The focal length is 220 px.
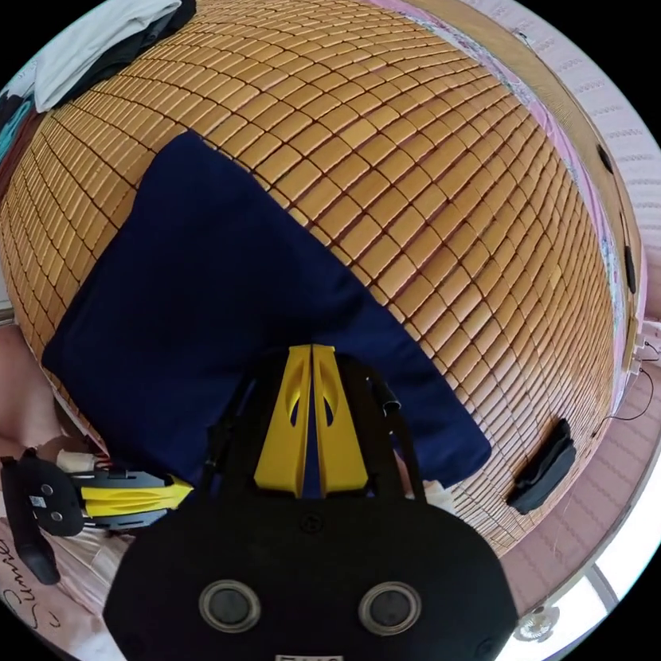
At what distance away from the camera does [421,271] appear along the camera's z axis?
188 millimetres

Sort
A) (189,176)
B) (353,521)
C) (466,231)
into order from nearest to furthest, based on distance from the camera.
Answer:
(353,521) < (189,176) < (466,231)

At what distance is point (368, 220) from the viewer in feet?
0.575

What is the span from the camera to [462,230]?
0.609ft

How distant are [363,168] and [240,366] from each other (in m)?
0.202

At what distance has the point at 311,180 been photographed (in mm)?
163

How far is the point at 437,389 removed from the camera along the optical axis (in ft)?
0.656

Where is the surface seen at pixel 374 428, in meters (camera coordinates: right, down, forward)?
(0.016, 0.034, 0.073)

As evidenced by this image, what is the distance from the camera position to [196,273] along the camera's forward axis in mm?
157

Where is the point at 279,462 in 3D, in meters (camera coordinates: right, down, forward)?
(-0.015, 0.040, 0.060)

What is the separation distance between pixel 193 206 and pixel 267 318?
0.374 feet

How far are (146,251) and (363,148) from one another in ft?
0.689

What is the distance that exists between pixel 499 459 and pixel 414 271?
1.001 ft

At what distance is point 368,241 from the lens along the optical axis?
0.178 m

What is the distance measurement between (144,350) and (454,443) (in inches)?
13.21

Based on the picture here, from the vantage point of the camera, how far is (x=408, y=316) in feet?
0.631

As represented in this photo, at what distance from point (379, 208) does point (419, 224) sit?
3.9 centimetres

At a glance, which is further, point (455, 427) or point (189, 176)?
point (455, 427)

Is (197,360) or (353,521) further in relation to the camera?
(197,360)

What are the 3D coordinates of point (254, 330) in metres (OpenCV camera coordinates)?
(-0.061, -0.001, 0.172)

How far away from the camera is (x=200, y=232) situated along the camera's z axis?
15.1 cm

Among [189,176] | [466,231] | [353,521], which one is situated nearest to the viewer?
[353,521]

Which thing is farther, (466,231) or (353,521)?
(466,231)
